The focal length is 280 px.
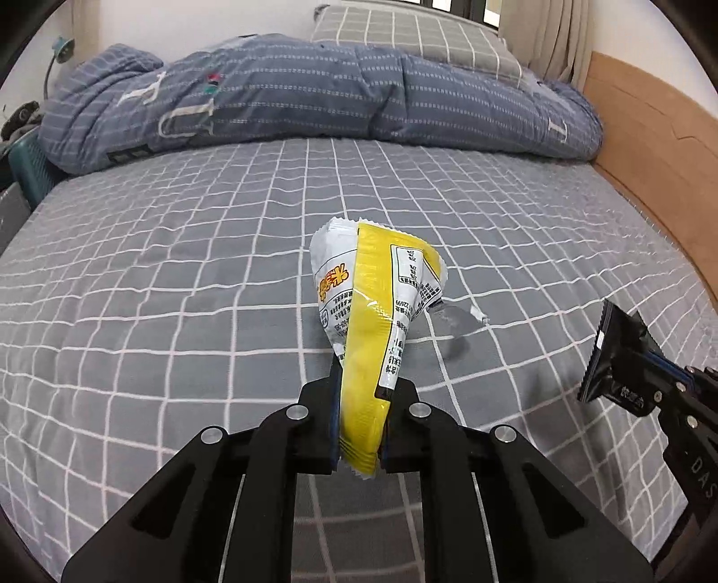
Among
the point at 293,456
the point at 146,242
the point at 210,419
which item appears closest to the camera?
the point at 293,456

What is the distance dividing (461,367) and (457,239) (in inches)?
6.65

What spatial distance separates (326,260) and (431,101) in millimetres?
558

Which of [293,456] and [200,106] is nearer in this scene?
[293,456]

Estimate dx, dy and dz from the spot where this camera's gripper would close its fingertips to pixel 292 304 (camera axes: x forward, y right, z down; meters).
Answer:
(0.080, -0.049, -0.028)

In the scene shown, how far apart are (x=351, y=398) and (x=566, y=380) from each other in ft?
0.673

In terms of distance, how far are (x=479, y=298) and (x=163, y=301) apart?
283 millimetres

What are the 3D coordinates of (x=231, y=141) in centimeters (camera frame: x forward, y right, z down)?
(48.6, -27.0, -33.2)

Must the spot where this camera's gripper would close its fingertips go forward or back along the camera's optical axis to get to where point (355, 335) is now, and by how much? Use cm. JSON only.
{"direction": "back", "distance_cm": 4.4}

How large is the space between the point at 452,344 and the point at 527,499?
15.9cm

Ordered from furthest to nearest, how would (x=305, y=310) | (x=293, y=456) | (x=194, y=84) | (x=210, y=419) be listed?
(x=194, y=84) → (x=305, y=310) → (x=210, y=419) → (x=293, y=456)

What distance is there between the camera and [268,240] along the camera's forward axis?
0.270 meters

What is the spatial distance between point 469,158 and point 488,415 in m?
0.560

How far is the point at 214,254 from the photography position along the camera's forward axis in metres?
0.248

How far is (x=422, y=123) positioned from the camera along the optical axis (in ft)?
1.641

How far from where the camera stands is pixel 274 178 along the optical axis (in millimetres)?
379

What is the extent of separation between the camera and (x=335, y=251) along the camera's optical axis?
4.34 inches

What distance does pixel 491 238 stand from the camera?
1.013ft

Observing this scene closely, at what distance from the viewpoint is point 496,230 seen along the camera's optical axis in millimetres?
324

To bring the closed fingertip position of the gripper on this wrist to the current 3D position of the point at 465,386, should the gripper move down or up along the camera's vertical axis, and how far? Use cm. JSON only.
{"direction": "down", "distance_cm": 2.8}

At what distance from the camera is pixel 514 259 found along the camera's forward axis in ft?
0.920

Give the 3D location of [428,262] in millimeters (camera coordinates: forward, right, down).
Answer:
(119, 32, -14)

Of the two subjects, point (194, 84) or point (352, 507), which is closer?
point (352, 507)

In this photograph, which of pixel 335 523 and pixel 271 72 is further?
pixel 271 72

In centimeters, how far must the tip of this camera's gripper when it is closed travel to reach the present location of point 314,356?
5.9

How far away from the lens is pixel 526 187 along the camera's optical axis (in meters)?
0.463

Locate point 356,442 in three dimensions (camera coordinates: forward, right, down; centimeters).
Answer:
(7.6, 0.0, 4.5)
